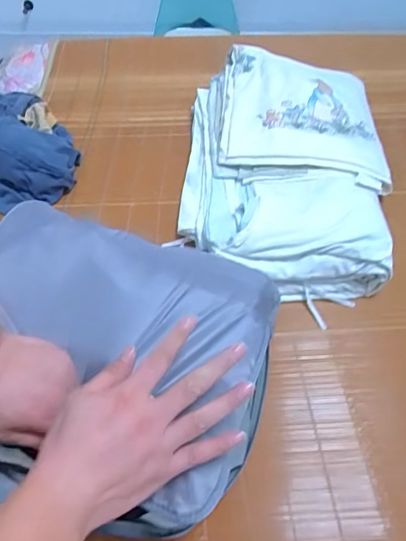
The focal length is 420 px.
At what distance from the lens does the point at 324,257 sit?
0.609 m

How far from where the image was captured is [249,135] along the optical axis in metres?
0.738

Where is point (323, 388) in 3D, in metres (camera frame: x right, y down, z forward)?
(0.164, 0.161, 0.578)

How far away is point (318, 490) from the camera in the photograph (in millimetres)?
522

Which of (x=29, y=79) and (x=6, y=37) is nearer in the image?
(x=29, y=79)

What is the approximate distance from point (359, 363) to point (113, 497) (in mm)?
386

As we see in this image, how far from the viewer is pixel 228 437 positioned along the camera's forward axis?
1.225 ft

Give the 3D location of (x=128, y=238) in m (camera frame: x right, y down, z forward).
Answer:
(-0.099, -0.044, 0.558)

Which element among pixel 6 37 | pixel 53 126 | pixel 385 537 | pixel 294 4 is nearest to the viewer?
pixel 385 537

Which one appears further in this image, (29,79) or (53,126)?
(29,79)

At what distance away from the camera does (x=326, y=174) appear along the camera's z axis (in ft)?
2.292

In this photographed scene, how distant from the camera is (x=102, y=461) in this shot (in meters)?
0.333

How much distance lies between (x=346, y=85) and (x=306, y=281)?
1.472 feet

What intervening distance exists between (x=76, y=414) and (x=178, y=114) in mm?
699

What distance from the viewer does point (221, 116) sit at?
2.574ft

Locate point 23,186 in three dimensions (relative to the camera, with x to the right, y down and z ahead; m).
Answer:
(-0.317, -0.149, 0.734)

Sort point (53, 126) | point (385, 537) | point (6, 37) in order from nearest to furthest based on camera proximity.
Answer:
point (385, 537) < point (53, 126) < point (6, 37)

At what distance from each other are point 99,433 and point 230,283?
0.241 meters

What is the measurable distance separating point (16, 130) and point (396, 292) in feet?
2.293

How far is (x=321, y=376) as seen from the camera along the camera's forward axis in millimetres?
585

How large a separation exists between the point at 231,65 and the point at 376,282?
1.656 ft

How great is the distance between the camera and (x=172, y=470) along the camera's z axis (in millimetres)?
361

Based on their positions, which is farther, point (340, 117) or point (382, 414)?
point (340, 117)
